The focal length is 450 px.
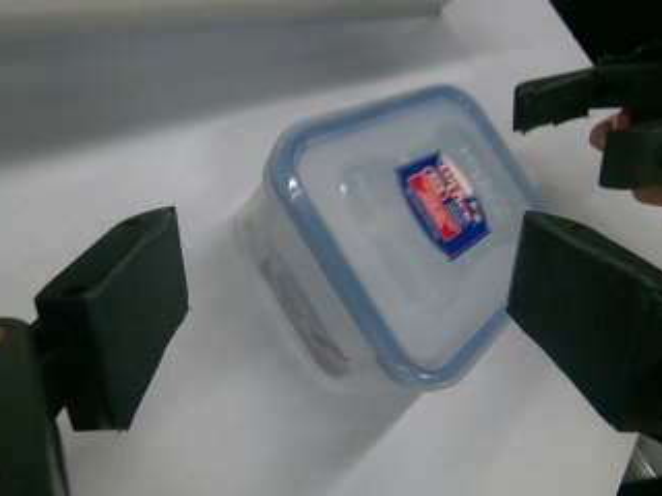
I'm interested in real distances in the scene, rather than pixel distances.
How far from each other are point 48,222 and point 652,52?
28.8 cm

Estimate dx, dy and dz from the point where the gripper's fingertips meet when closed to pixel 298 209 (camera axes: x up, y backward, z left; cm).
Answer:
(0.6, -2.2, 1.1)

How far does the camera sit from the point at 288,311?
0.534 ft

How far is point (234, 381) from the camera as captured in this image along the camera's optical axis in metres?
0.151

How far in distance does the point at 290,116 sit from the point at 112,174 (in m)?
0.090

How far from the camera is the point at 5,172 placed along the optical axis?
0.136m

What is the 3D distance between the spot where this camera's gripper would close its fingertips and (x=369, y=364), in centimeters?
4.9

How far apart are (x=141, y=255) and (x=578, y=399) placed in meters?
0.256

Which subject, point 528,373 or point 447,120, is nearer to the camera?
point 447,120

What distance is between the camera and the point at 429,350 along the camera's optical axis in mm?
135

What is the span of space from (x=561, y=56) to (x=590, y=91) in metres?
0.272

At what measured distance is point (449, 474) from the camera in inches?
7.28

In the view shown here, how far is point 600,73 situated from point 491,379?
0.161 metres

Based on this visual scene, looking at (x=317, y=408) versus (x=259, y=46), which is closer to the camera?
(x=317, y=408)

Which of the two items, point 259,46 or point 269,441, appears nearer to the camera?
point 269,441

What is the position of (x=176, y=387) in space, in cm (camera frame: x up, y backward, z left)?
(-4.4, -14.0, 4.9)

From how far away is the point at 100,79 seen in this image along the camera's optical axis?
16.6 centimetres

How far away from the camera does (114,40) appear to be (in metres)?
0.176

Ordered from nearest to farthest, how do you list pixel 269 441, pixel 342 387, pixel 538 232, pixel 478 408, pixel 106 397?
pixel 106 397 < pixel 538 232 < pixel 269 441 < pixel 342 387 < pixel 478 408

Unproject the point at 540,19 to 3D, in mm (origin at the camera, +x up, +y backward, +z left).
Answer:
(238, -470, -218)

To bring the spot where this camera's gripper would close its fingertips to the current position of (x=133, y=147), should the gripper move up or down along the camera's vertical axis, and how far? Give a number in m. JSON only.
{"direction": "up", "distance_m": 0.032}

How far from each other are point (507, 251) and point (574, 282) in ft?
0.299

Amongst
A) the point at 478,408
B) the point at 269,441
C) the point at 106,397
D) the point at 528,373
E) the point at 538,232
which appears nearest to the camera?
the point at 106,397

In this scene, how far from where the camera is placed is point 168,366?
0.464 feet

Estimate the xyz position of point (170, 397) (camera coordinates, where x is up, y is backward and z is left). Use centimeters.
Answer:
(-4.7, -13.8, 5.0)

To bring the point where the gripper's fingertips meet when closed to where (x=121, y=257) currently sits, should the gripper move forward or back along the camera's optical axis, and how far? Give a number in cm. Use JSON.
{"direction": "back", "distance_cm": 2.9}

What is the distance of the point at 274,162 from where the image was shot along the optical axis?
133 millimetres
